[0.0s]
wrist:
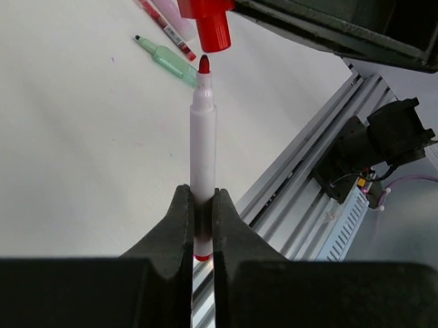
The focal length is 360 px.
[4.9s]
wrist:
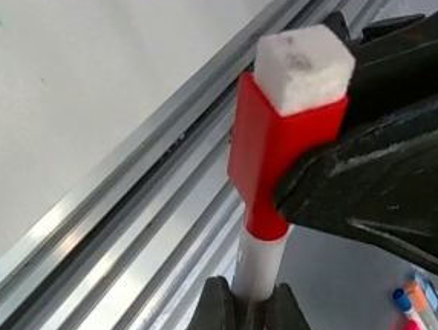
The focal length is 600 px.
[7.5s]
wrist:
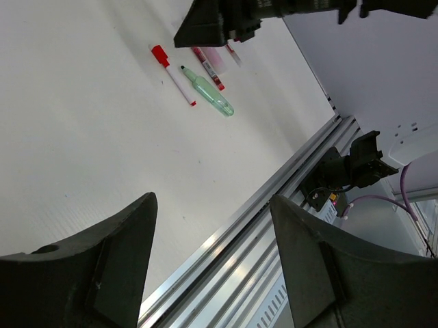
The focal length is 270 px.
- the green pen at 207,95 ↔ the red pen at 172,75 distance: 65 millimeters
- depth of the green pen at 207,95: 446 millimeters
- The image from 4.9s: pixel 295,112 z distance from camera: 89 millimeters
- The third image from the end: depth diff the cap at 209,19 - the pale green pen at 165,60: -353 millimeters
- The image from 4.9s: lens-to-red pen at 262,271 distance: 119 millimeters
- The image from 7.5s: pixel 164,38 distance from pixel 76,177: 270 millimeters
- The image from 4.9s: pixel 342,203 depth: 100 millimeters
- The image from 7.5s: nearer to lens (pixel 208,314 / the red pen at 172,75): pixel 208,314
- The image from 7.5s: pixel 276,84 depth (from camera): 599 millimeters
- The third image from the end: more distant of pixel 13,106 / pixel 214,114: pixel 13,106
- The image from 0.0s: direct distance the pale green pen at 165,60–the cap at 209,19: 371 millimeters
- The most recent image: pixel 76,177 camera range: 298 millimeters
